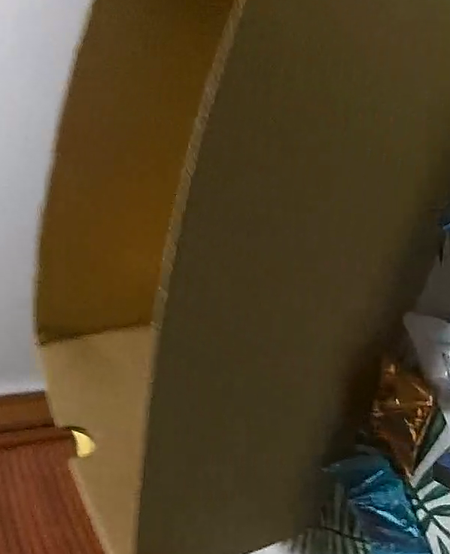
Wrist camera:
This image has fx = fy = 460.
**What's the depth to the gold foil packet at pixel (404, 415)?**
17.7 cm.

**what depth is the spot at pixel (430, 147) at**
15.3 cm.

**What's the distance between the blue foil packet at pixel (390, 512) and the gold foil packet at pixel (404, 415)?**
5.4 cm.

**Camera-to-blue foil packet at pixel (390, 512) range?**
18.7 cm.

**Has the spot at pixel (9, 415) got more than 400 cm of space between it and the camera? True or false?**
False.

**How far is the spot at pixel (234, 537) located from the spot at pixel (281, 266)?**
14.2 cm.

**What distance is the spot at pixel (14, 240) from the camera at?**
185.2 cm.

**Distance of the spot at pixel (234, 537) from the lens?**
20.0 cm.

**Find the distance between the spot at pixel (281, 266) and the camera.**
14.1 cm.

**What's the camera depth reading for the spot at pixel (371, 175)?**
14.4 cm.

